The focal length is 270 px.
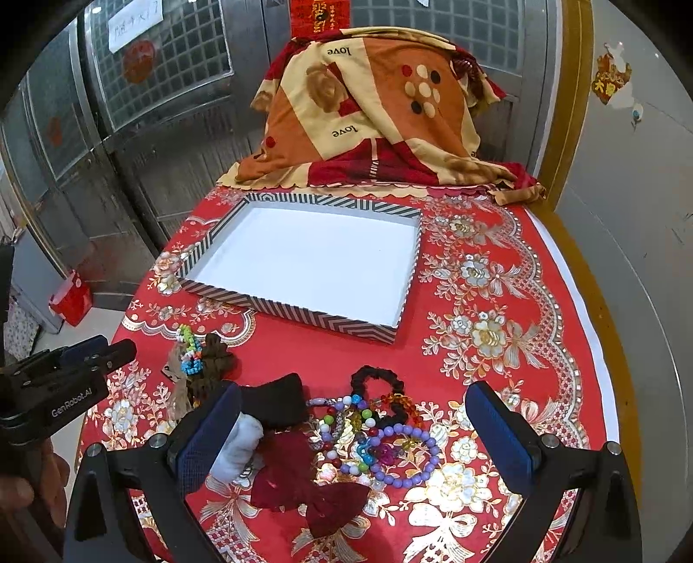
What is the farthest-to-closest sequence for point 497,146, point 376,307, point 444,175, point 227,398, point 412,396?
point 497,146 > point 444,175 > point 376,307 > point 412,396 > point 227,398

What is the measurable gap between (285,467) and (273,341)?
152 mm

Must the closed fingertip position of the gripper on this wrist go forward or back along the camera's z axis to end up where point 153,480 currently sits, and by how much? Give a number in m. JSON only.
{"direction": "back", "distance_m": 0.082}

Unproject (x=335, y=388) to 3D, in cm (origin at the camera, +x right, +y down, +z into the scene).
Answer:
(-1.4, 8.5, 27.2)

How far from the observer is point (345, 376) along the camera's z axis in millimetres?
279

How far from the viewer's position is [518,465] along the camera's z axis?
0.198 feet

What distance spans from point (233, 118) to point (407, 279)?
2.561 feet

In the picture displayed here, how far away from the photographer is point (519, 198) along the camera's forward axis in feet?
1.475

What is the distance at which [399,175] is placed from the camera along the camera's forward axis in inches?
20.01

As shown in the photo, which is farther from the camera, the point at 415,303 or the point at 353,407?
the point at 415,303

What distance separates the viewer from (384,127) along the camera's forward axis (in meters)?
0.488

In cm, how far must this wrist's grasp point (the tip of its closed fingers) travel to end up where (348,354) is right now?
16.6

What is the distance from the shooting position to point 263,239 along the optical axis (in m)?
0.423

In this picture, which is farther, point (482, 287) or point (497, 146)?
point (497, 146)

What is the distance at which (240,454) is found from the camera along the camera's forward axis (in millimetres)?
190

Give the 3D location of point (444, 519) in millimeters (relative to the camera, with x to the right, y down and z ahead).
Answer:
(89, 199, 181)

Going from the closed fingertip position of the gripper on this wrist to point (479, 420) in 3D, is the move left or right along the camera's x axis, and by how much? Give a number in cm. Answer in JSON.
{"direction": "right", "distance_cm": 5.2}

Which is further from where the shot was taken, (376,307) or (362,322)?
(376,307)

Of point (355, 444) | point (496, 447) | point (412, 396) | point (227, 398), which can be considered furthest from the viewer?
point (412, 396)

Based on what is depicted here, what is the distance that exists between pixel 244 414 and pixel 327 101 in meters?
0.637

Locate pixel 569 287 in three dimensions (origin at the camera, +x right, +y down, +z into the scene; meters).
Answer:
(0.359, -0.032, 0.326)

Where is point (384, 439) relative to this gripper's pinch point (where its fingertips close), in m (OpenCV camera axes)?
(0.033, 0.091, 0.105)

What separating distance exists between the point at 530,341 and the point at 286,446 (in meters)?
0.309

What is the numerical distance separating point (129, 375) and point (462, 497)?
1.467 ft

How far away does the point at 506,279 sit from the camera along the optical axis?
1.137 ft

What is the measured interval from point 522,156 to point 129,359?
101.9 cm

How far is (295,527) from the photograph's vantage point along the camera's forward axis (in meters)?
0.185
